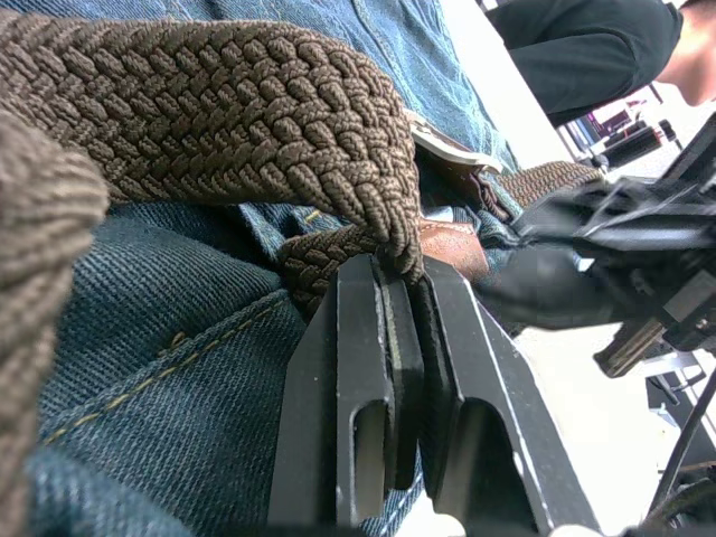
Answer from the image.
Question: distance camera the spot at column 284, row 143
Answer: 0.077 m from the camera.

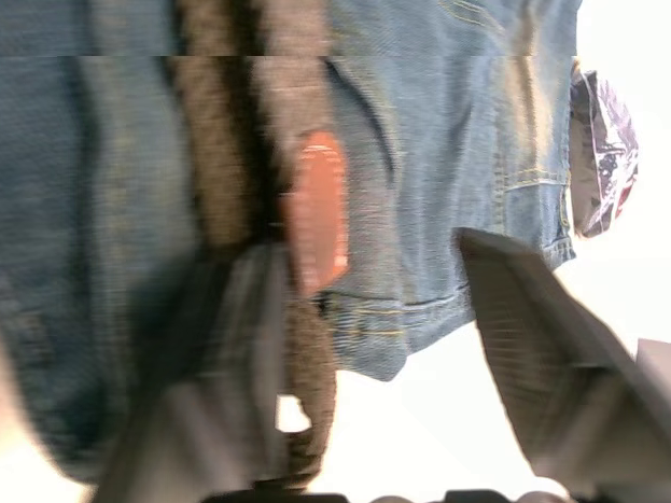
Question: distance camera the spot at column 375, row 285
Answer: 0.156 m from the camera.

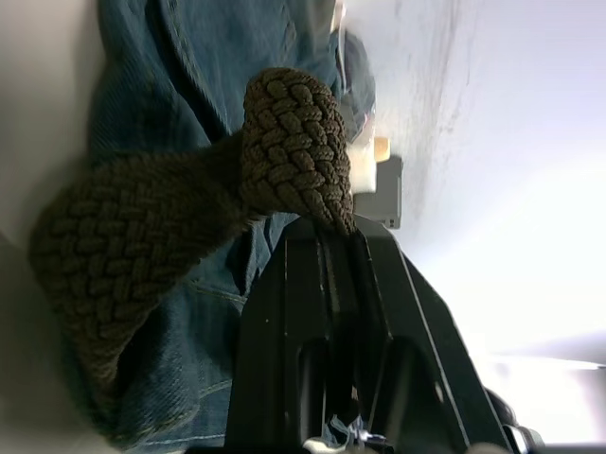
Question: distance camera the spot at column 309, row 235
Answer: 0.077 m from the camera.

